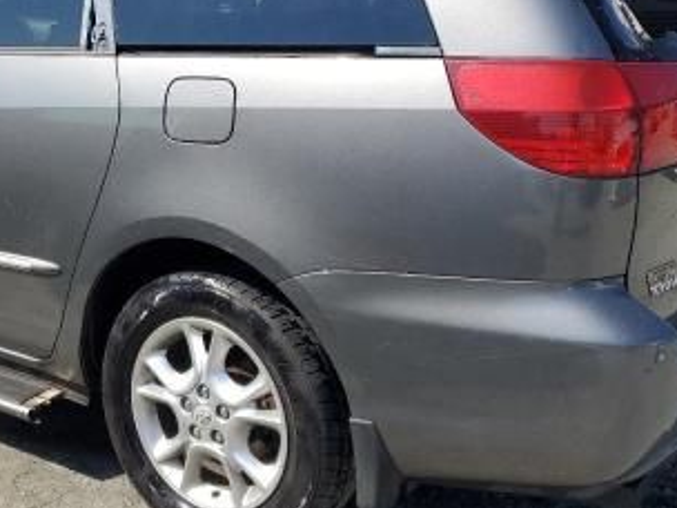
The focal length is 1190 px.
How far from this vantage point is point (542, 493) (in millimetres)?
2814

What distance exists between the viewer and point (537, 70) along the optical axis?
2.58 m

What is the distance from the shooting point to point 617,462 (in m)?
2.71

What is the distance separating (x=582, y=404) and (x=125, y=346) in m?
1.21

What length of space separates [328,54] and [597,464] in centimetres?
109

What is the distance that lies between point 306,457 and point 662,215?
998 millimetres

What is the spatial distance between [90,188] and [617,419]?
142 centimetres

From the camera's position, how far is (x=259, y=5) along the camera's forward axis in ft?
9.50

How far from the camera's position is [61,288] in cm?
324

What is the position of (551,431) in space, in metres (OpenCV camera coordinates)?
(0.46, 0.38, 2.69)

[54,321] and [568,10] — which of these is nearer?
[568,10]

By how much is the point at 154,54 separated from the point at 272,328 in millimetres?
771

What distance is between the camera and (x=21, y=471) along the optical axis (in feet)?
11.9

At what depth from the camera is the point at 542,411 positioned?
2670 mm

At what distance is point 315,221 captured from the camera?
108 inches

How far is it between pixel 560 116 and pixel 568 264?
310mm

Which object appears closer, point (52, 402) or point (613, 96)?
point (613, 96)

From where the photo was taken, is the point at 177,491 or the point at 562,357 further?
the point at 177,491

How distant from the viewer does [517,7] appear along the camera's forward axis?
2618 mm

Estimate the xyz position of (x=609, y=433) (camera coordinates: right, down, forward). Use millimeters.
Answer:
(571, 379, 2661)

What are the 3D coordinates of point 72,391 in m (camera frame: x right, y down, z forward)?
(-0.77, 0.40, 3.41)
